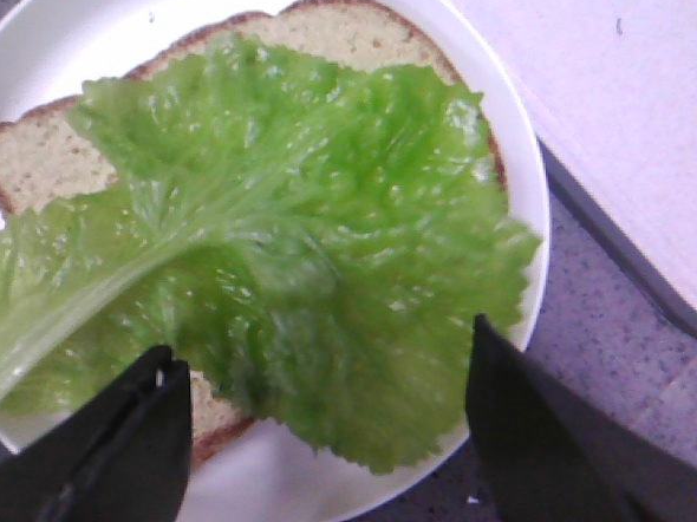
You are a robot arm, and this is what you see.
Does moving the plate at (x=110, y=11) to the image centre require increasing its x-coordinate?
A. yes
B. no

A

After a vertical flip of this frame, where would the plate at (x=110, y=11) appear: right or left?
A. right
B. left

B

